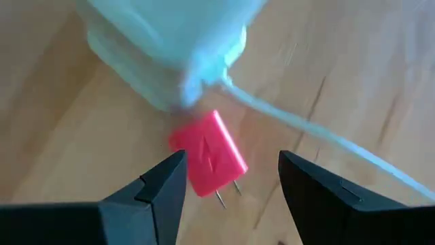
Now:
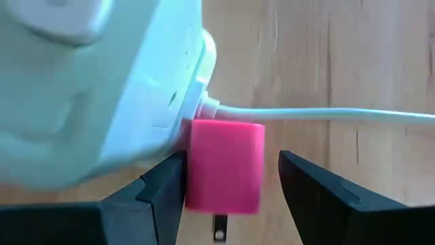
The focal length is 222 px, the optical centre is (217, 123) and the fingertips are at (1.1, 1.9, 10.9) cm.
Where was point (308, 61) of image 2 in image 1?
[306, 82]
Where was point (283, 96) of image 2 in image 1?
[278, 100]
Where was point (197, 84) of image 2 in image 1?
[222, 59]
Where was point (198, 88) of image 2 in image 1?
[221, 62]
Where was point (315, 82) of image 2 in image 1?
[305, 100]
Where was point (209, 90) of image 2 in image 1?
[229, 70]
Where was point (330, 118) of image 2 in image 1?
[304, 132]
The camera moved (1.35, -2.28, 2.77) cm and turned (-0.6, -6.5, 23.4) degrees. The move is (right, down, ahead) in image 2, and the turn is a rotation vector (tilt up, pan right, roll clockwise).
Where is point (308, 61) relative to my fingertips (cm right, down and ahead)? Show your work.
In image 1: (306, 82)
Lens distortion: small
With the camera's turn undone = (306, 82) rotated by (0.6, 6.5, -23.4) degrees = (310, 39)
Shift in y = 39 - 61 = -22 px
Pixels from centre = 39 - 123 = -84 px
Depth = (focal length * move down - pixels from centre * move ahead) / shift = (222 * (-2.28) - (-84) * 2.77) / (-22) = (-506.16 - (-232.68)) / (-22) = -273.48 / (-22) = 12.4 cm
Right of the camera = (x - centre x) * depth / focal length = (308 - 217) * 12.4 / 222 = 5.1 cm
Down from the camera = (y - centre y) * depth / focal length = (61 - 123) * 12.4 / 222 = -3.5 cm
From the fingertips = (right, down, depth) - fingertips = (5.1, -3.5, 12.4) - (1.1, 1.9, 10.9) = (4.0, -5.4, 1.5) cm
Between the fingers? no
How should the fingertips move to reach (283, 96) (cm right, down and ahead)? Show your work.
In image 1: (278, 100)
Lens distortion: small
With the camera's turn undone = (278, 100) rotated by (0.6, 6.5, -23.4) degrees = (290, 68)
Shift in y = 68 - 96 = -28 px
Pixels from centre = 68 - 123 = -55 px
Depth = (focal length * move down - pixels from centre * move ahead) / shift = (222 * (-2.28) - (-55) * 2.77) / (-28) = (-506.16 - (-152.35)) / (-28) = -353.81 / (-28) = 12.6 cm
Right of the camera = (x - centre x) * depth / focal length = (283 - 217) * 12.6 / 222 = 3.7 cm
Down from the camera = (y - centre y) * depth / focal length = (96 - 123) * 12.6 / 222 = -1.5 cm
From the fingertips = (right, down, depth) - fingertips = (3.7, -1.5, 12.6) - (1.1, 1.9, 10.9) = (2.6, -3.4, 1.7) cm
Between the fingers? no
